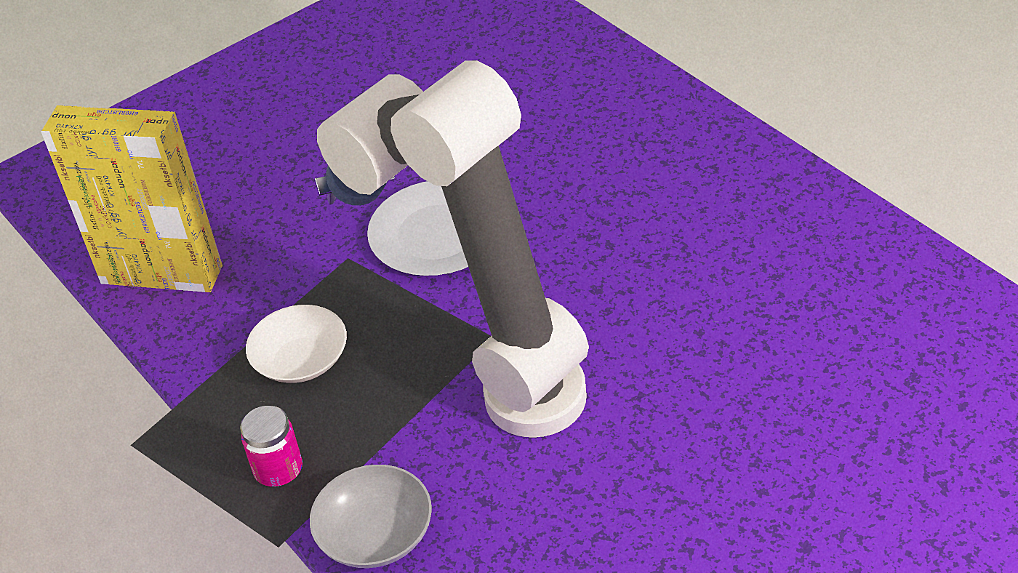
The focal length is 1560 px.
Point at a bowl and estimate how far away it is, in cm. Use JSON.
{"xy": [371, 515], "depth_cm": 195.5}
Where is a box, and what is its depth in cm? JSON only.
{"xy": [134, 196], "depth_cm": 214.8}
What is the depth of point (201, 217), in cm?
221.0
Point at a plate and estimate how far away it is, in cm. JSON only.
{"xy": [417, 232], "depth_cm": 231.0}
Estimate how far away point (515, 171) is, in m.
2.392
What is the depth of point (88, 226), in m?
2.211
